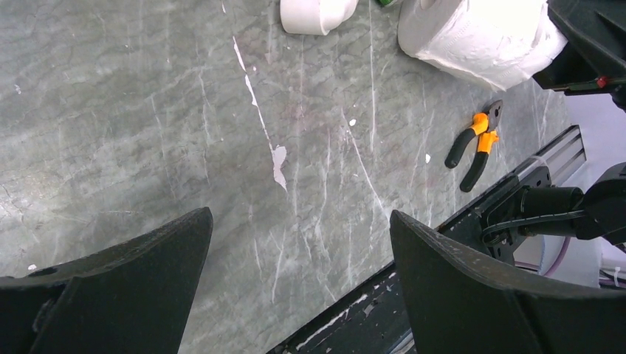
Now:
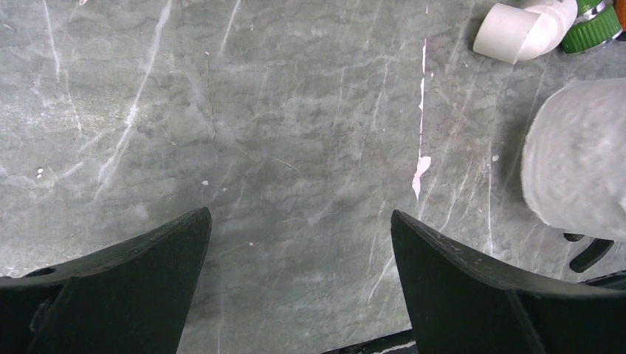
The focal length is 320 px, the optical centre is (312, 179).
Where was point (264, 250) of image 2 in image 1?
hidden
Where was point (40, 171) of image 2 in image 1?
out of view
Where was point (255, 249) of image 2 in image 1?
hidden
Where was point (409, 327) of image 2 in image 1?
[326, 306]
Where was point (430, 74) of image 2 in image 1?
[252, 68]
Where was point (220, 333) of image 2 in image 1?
out of view
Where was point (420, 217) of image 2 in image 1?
[295, 205]
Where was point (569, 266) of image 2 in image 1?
[460, 189]
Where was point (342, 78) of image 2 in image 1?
[154, 106]
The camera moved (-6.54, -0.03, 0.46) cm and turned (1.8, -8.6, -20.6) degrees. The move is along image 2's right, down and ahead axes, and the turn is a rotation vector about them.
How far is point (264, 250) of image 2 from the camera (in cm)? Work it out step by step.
Same point in image 1: hidden, so can't triangulate
Depth by eye ≈ 19.1 cm
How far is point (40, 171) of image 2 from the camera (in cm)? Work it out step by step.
Same point in image 1: out of view, so can't triangulate
Depth by eye ≈ 14.2 cm
